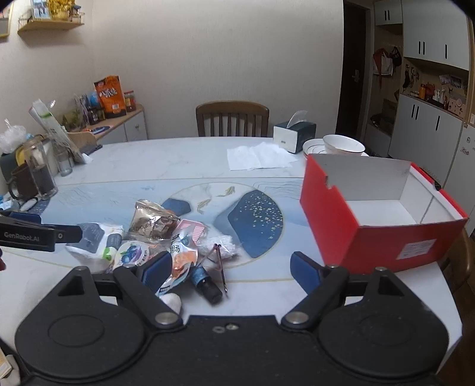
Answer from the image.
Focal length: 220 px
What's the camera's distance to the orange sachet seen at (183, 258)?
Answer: I'd say 29.6 cm.
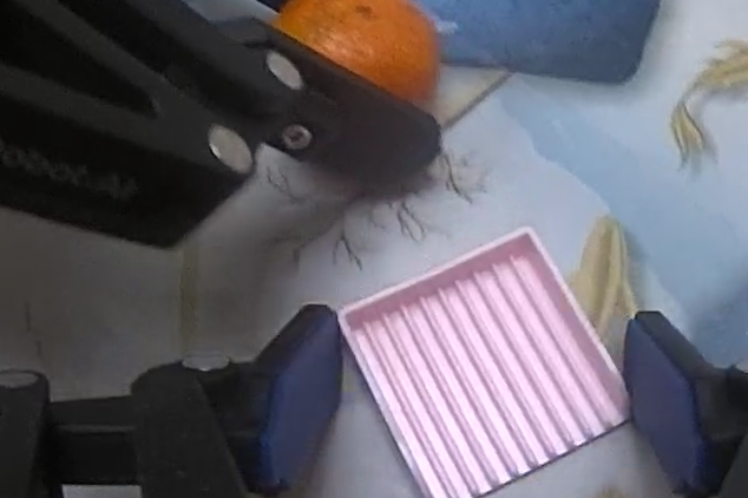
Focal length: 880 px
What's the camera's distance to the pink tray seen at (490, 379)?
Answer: I'd say 15.5 cm.
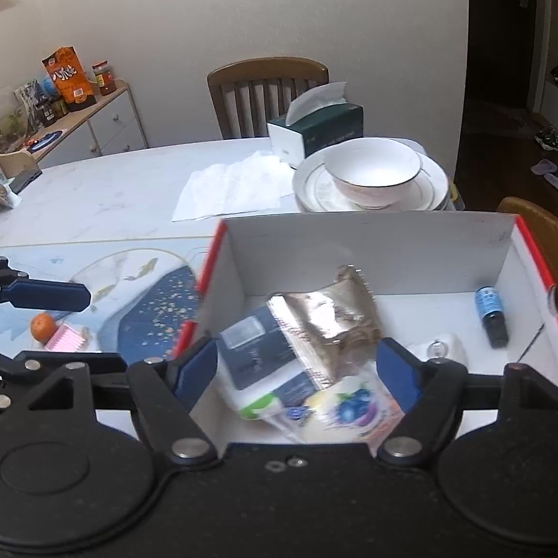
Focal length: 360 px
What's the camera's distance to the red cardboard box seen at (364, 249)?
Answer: I'd say 33.6 cm.
